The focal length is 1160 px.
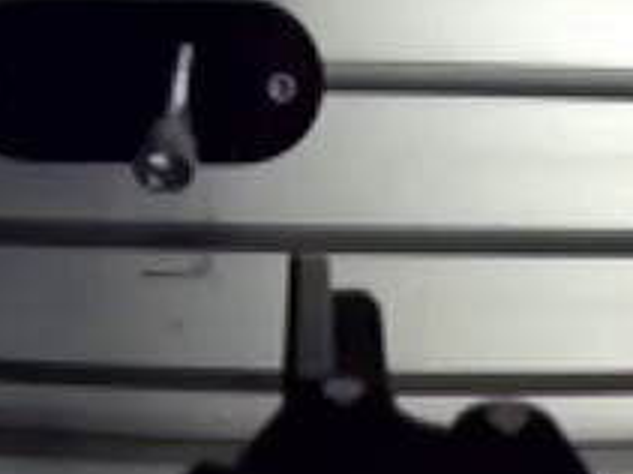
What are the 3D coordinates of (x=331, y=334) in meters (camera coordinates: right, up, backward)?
(0.002, -0.013, -0.150)

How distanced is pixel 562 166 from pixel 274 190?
0.083 metres

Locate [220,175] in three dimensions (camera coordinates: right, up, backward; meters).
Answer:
(-0.028, 0.018, -0.330)

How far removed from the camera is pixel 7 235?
0.344m

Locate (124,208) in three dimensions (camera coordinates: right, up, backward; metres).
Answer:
(-0.056, 0.008, -0.334)

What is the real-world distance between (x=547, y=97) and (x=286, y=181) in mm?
78

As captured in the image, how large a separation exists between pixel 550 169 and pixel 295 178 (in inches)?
2.90

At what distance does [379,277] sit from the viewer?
0.344 m

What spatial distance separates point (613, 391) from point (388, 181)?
4.16 inches

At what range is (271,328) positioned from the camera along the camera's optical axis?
352mm

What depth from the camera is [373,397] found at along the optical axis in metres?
0.131

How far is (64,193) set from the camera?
33.3 centimetres

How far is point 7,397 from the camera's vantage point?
0.368 metres

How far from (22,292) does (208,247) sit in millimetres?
61

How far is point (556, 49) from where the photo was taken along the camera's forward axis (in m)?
0.312

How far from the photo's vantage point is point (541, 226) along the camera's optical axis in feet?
1.099

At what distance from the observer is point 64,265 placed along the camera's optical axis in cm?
34.3
